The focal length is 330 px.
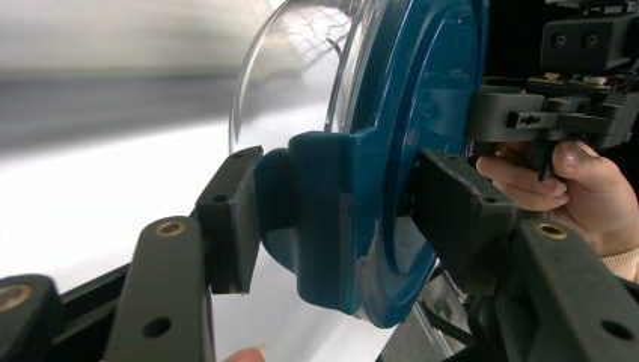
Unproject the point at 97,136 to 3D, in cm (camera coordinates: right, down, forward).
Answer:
(-14.4, -2.9, 21.0)

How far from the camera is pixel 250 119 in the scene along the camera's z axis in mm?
157

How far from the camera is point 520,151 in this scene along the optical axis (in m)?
0.238

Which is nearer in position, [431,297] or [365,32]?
[365,32]

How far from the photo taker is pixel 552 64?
225 mm

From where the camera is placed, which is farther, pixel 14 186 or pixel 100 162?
pixel 100 162

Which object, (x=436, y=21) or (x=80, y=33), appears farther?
(x=80, y=33)

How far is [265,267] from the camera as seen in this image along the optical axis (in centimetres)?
25.6

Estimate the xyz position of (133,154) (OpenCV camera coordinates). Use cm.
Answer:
(-12.6, -1.8, 22.1)

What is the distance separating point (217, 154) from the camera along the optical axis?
0.882 ft

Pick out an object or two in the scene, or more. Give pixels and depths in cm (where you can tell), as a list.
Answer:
- clear bowl (291,83)
- clip (324,219): 9.4 cm
- lid (437,113)

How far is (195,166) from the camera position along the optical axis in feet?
0.820

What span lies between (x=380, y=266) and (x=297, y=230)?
0.116 ft

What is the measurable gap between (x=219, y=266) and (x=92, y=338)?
0.029 m

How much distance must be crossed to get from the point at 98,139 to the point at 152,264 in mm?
187

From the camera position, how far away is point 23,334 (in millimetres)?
49

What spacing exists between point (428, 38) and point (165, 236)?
9.2cm

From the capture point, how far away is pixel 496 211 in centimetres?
7.9
